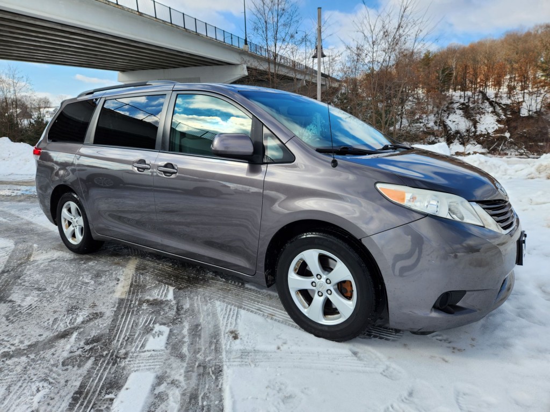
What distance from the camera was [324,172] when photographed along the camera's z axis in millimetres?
2309

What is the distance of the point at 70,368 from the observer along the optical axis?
85.4 inches

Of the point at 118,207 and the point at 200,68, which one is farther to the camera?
the point at 200,68

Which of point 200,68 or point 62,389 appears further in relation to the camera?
point 200,68

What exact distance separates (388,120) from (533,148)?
956 inches

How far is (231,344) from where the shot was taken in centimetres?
239

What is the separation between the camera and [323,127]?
2.87 m

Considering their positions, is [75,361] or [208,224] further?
[208,224]

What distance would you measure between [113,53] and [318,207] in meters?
29.0

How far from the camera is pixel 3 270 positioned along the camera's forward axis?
373cm

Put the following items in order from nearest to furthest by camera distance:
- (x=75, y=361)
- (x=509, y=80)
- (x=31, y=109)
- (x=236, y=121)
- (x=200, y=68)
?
(x=75, y=361) → (x=236, y=121) → (x=31, y=109) → (x=200, y=68) → (x=509, y=80)

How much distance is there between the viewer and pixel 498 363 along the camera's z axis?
2.15 m

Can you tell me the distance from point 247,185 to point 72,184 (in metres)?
2.40

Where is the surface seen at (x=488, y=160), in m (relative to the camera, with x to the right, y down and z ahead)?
(5.22, -1.12, 8.70)

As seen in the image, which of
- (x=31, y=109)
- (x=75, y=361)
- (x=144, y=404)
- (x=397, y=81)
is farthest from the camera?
(x=31, y=109)

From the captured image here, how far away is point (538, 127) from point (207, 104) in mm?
41447

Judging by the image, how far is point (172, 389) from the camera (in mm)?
1983

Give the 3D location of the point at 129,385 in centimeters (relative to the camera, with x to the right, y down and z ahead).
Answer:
(-82, 102, 201)

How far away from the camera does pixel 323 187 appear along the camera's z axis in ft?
7.47

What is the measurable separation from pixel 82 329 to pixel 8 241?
3.02 m

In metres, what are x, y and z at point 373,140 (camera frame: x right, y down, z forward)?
(0.85, -0.57, 3.10)

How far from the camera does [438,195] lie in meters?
2.07

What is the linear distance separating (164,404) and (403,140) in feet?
57.9
